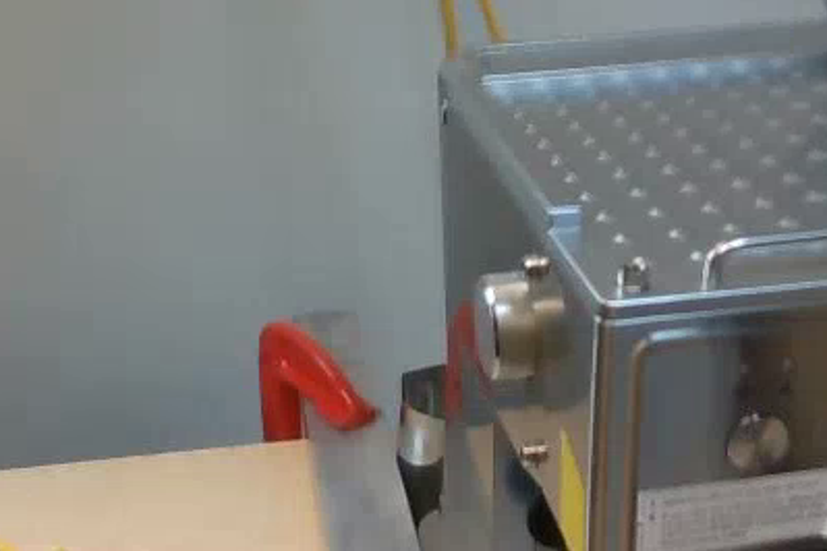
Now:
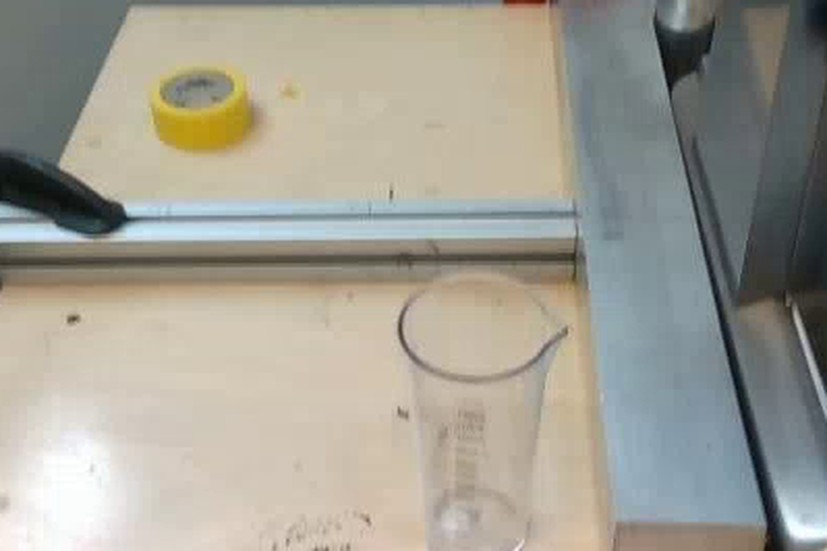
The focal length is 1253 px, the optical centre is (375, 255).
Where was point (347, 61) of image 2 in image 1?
[117, 517]
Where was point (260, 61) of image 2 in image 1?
[30, 527]
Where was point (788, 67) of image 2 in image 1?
[501, 531]
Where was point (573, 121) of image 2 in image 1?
out of view
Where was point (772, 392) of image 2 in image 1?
out of view
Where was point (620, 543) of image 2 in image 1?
out of view
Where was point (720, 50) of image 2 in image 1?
[450, 500]
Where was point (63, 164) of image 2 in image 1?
out of view
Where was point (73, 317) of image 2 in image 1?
out of view
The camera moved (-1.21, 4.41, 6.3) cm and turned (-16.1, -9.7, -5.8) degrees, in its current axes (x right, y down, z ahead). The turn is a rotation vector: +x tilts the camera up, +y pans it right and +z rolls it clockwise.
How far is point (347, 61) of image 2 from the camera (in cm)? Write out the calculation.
Same point in image 1: (117, 517)
Lens distortion: small
Corrected for the turn = (117, 517) rotated by (16.1, 9.7, 5.8) degrees = (329, 143)
Disparity in y = 143 - 61 = 82 px
Pixels from centre = 143 - 255 = -112 px
Depth = (focal length * move down - pixels from centre * move ahead) / disparity = (1253 * 4.41 - (-112) * 6.3) / 82 = (5525.73 - (-705.6)) / 82 = 6231.33 / 82 = 76.0 cm
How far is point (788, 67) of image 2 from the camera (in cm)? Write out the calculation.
Same point in image 1: (501, 531)
Lens distortion: small
Corrected for the turn = (501, 531) rotated by (16.1, 9.7, 5.8) degrees = (705, 199)
Disparity in y = 199 - 67 = 132 px
Pixels from centre = 199 - 255 = -56 px
Depth = (focal length * move down - pixels from centre * move ahead) / disparity = (1253 * 4.41 - (-56) * 6.3) / 132 = (5525.73 - (-352.8)) / 132 = 5878.53 / 132 = 44.5 cm
